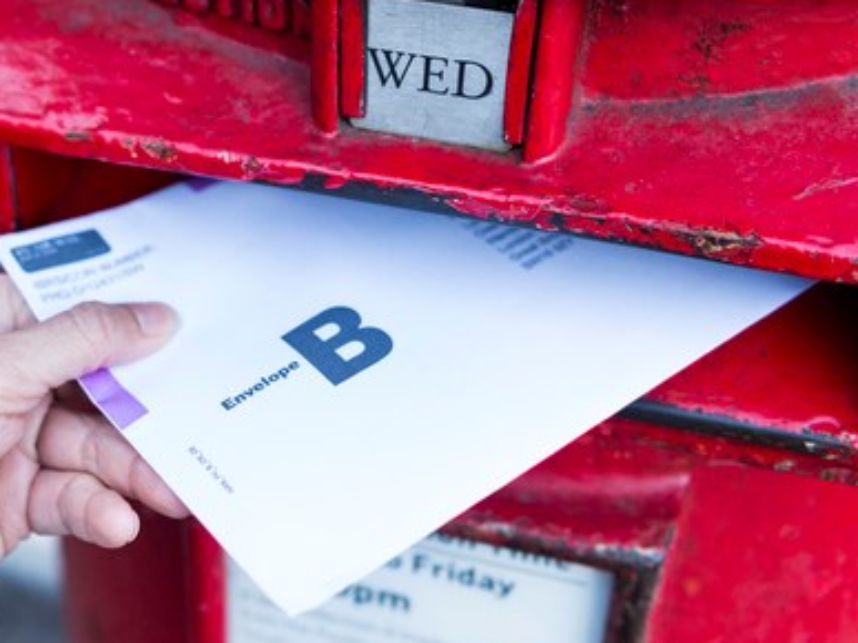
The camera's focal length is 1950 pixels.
Give me the longest visible dimension of the white envelope. Give it in centimetres.
Roughly 23.5 centimetres.

